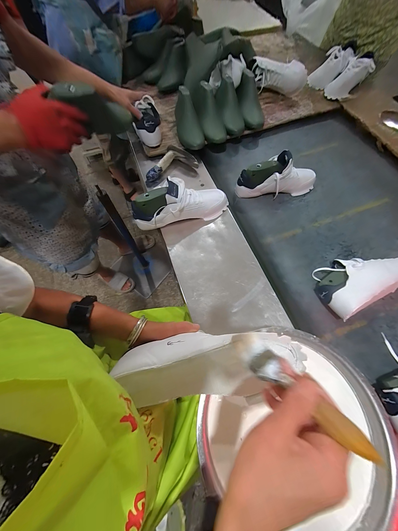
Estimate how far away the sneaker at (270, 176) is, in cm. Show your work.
Edge pixels: (236, 183), (316, 176)
Physical span parallel to the image plane ≈ 28.0 cm
Apparent span = √((316 − 236)² + (183 − 176)²) = 80 px
Focal length ≈ 190 px
Depth = focal length × physical span ÷ apparent span = 190 × 28.0 ÷ 80 = 66.5 cm
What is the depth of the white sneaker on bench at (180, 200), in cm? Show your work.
Edge pixels: (131, 210), (225, 195)
Physical span parallel to the image plane ≈ 29.3 cm
Apparent span = √((225 − 131)² + (210 − 195)²) = 95 px
Depth = focal length × physical span ÷ apparent span = 190 × 29.3 ÷ 95 = 58.6 cm
